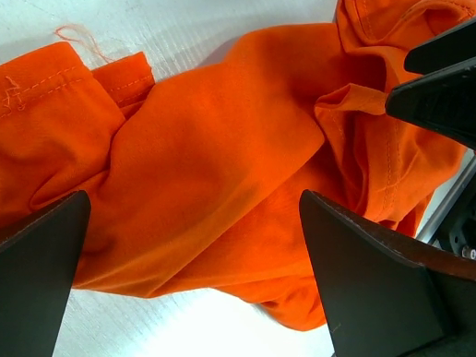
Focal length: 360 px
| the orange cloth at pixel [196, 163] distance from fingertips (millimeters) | 16 |
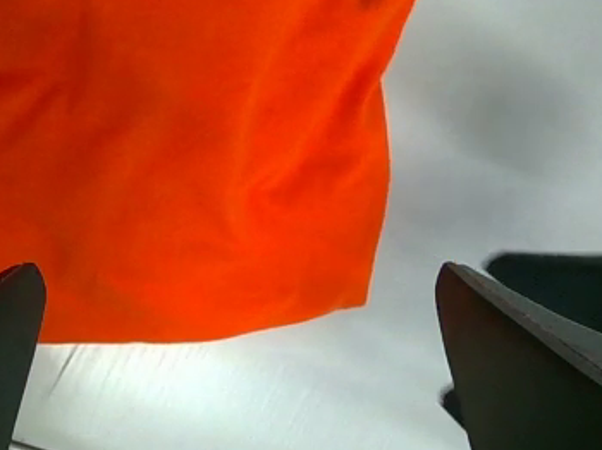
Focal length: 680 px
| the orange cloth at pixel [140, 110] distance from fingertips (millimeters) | 95 |
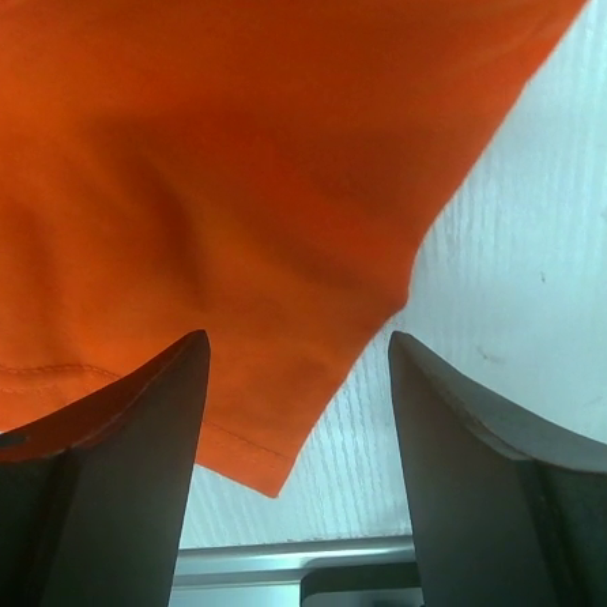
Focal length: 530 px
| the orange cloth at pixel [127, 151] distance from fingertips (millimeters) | 70 |
